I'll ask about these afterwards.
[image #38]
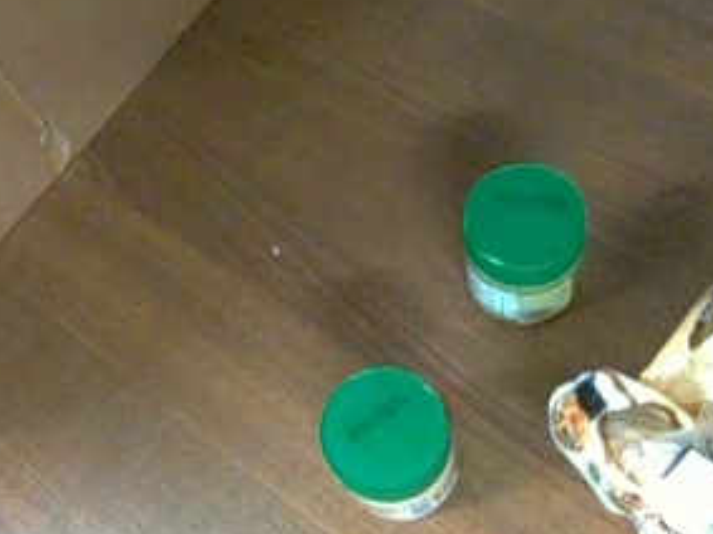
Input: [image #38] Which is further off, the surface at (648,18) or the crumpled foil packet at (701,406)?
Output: The surface at (648,18) sits farther back.
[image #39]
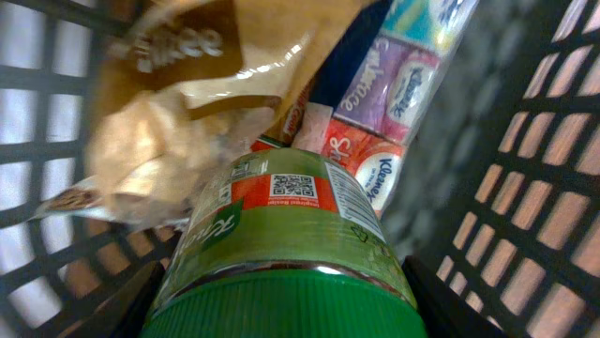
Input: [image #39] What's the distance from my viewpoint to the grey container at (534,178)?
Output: It's 162 mm away.
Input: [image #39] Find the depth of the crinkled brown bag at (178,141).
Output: The depth is 150 mm.
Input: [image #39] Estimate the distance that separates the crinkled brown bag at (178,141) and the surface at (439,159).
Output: roughly 185 mm
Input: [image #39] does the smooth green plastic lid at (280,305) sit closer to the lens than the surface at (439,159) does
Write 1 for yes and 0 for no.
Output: 1
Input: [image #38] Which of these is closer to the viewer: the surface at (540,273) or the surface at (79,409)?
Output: That's the surface at (540,273).
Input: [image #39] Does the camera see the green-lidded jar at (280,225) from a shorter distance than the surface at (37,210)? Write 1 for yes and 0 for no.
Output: 1
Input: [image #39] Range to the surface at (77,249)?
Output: The camera is 185 mm from the surface at (77,249).
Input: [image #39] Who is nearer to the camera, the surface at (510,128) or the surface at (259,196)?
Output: It looks like the surface at (259,196) is nearer.
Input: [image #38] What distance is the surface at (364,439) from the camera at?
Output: About 411 mm.
